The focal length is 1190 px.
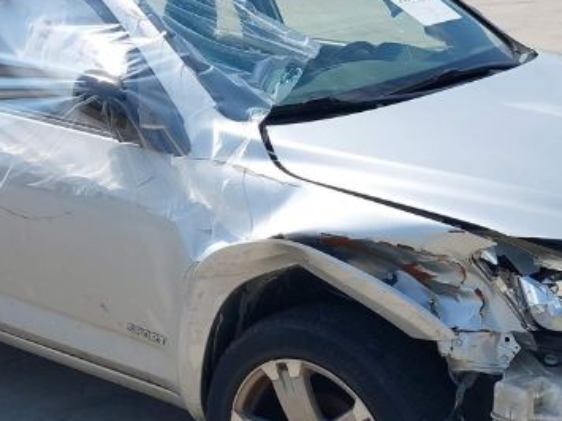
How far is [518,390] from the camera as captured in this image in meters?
2.79

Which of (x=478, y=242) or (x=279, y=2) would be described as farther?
(x=279, y=2)

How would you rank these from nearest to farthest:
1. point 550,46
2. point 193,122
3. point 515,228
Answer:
1. point 515,228
2. point 193,122
3. point 550,46

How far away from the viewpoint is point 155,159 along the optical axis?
3.45 metres

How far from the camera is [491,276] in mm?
2856

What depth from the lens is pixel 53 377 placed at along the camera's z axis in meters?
4.94

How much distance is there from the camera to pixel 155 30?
3.63 meters

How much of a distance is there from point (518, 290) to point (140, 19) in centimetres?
151

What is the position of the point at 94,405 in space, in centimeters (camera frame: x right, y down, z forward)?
(-73, 76, 463)

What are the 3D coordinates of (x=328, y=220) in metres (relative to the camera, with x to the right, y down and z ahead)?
(0.12, 0.03, 3.03)

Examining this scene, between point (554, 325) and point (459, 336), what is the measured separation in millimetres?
222

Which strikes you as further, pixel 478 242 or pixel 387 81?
pixel 387 81

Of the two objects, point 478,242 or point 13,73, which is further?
point 13,73

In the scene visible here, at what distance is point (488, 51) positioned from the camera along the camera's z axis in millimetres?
4239

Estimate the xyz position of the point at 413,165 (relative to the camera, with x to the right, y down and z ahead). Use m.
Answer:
(0.34, -0.12, 3.08)

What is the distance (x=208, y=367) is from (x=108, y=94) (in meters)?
0.86

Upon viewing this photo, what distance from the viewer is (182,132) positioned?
135 inches

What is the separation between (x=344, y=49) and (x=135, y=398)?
1.67m

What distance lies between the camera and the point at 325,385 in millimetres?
3171

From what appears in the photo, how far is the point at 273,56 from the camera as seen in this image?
3704 millimetres

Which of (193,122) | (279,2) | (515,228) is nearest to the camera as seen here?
(515,228)

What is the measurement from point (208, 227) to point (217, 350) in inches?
14.9

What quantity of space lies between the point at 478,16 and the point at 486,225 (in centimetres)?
191
